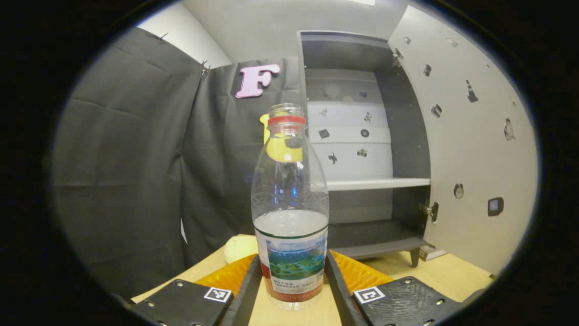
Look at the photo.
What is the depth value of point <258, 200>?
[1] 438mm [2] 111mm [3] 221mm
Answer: 2
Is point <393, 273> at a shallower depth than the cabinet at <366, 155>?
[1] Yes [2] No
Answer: 1
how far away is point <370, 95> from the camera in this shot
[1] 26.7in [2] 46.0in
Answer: 1
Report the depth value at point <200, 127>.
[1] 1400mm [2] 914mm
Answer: 2
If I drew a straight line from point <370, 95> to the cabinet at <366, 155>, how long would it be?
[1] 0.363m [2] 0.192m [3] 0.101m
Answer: 1
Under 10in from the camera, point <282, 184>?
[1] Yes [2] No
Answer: 1
